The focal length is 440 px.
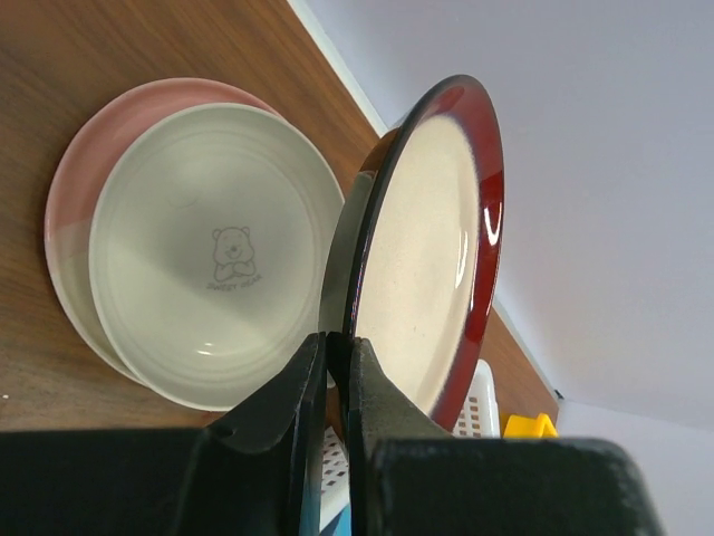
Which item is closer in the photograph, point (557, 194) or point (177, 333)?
point (177, 333)

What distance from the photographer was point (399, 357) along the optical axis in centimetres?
21.4

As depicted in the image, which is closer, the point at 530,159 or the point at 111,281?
the point at 111,281

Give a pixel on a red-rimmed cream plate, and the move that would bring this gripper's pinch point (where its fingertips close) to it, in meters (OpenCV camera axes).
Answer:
(430, 240), offset (0.041, -0.040, 0.070)

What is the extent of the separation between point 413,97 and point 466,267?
229 millimetres

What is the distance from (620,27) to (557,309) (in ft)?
1.544

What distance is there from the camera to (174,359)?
0.278 meters

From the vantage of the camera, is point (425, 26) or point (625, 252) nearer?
point (425, 26)

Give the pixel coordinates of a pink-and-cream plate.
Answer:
(73,190)

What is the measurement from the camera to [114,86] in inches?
9.90

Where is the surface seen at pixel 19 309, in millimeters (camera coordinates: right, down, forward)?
(-178, 20, 222)

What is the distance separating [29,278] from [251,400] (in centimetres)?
20.6

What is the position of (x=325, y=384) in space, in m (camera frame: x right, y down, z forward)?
(-0.009, 0.025, 0.098)

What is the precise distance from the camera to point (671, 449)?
0.905m

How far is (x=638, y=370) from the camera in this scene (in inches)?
30.29

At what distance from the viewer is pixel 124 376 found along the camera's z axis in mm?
263

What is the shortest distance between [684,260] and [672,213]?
8.5 cm

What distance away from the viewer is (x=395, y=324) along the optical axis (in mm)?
201

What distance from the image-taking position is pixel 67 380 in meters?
0.240
